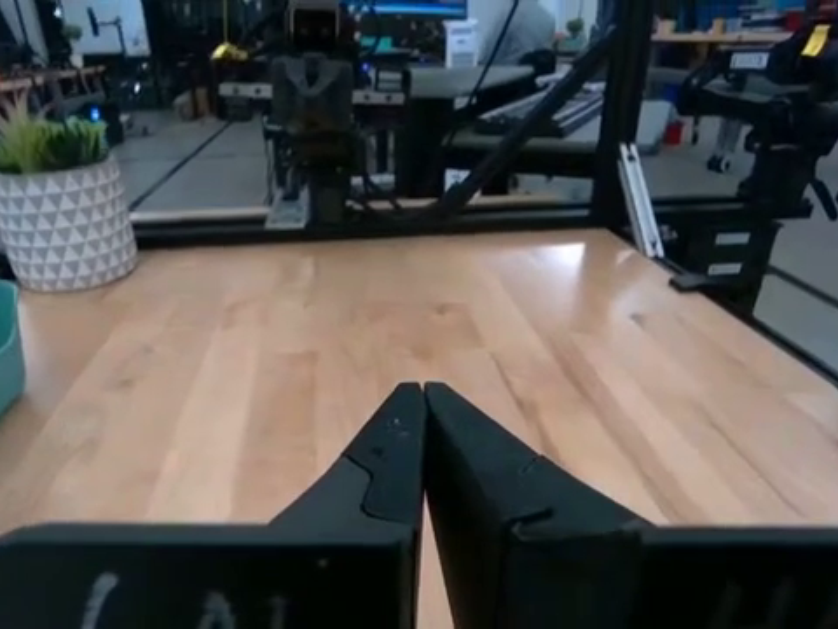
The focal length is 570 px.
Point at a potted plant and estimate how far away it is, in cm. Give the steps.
Position in the image: (51, 175)
Edge pixels: (38, 116), (75, 289)
Size in the image = √((75 - 38)² + (289 - 116)²) = 177 px
Actual size ≈ 17.7 cm
Distance from the camera = focal length · actual size / size in the image = 570 · 17.7 / 177 = 57.0 cm
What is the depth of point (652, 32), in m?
0.65
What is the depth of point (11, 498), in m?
0.32
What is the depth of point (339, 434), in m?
0.37
